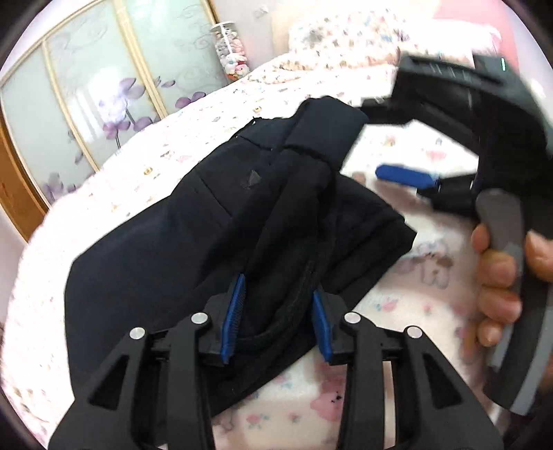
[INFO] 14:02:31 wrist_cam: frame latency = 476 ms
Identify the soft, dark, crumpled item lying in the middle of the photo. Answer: It is a dark piece of clothing that looks like a pair of pants.
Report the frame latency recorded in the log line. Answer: 476 ms
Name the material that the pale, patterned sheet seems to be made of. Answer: Soft fabric, probably cotton
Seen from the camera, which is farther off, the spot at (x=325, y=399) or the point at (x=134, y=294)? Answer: the point at (x=134, y=294)
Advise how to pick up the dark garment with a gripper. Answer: Pinch a fold and lift gently
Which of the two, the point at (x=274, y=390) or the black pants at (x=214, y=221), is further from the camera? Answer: the black pants at (x=214, y=221)
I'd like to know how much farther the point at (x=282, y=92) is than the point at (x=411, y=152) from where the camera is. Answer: 14.0 inches
